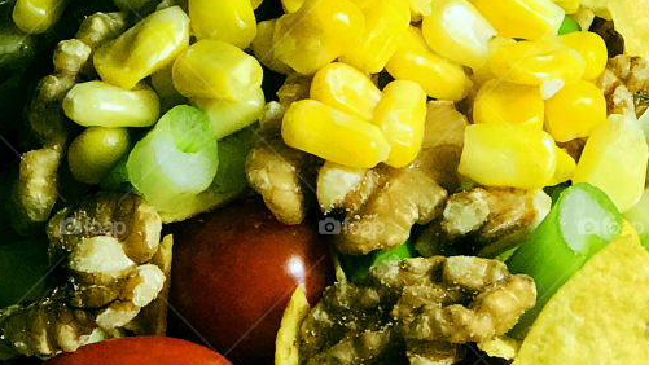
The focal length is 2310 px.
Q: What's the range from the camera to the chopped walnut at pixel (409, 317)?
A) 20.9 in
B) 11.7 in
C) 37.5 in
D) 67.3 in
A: B
